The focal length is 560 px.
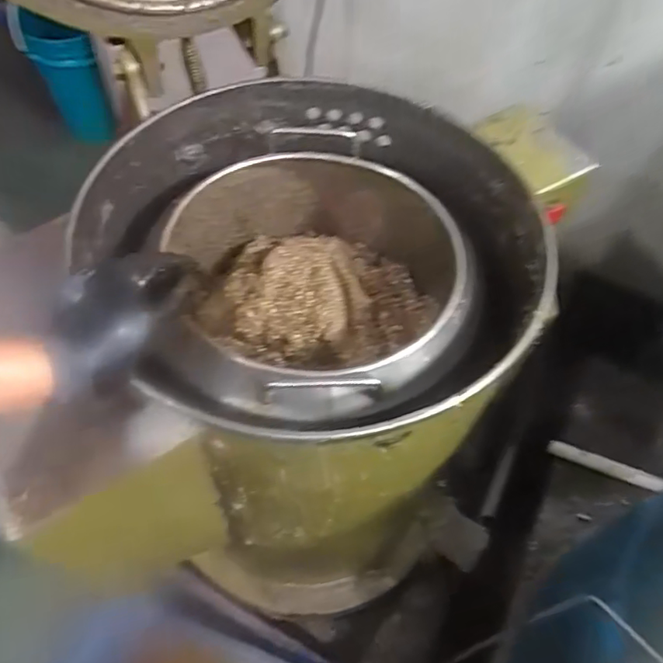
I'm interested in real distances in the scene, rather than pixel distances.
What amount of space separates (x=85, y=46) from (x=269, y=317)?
1.21 m

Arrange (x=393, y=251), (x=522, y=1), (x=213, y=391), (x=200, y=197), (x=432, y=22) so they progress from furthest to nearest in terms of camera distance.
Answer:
(x=432, y=22)
(x=522, y=1)
(x=393, y=251)
(x=200, y=197)
(x=213, y=391)

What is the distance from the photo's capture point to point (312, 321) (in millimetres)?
676

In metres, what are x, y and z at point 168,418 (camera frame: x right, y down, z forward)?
(-0.135, 0.072, 0.465)

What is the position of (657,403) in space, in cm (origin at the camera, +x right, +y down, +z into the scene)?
(53.3, 11.8, 91.8)

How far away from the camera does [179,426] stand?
1.530 feet

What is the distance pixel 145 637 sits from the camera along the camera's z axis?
111.3 cm

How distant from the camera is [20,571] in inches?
44.30

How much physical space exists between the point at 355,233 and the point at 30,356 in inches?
20.77

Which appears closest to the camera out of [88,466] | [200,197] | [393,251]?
[88,466]

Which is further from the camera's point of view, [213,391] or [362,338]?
[362,338]

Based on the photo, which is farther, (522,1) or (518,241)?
(522,1)

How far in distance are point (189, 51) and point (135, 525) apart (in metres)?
0.57

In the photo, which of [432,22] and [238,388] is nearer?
[238,388]

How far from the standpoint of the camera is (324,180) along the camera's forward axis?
77.0 centimetres

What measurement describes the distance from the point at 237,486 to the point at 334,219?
0.42m

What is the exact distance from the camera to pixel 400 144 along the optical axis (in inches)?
29.26

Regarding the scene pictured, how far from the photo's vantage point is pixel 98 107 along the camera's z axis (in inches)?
63.15

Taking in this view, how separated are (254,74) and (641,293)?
918 mm

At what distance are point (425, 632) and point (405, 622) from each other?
0.04 meters

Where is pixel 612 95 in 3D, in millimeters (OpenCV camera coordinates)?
(491, -411, 981)

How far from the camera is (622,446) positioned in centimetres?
91.6

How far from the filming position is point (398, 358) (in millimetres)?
546
